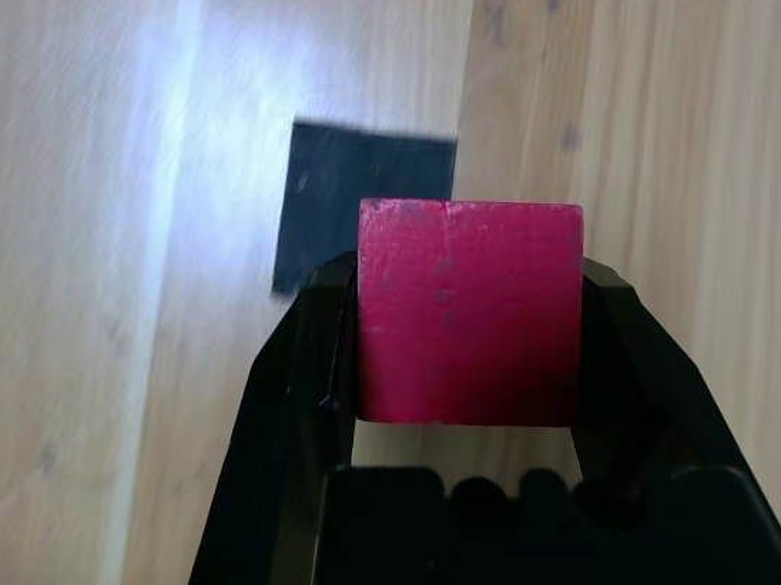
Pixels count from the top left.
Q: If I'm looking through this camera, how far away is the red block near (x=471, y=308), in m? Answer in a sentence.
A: The estimated depth of the red block near (x=471, y=308) from the camera is 0.10 m.
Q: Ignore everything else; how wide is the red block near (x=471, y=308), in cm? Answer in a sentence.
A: The real width of the red block near (x=471, y=308) is roughly 4 cm.
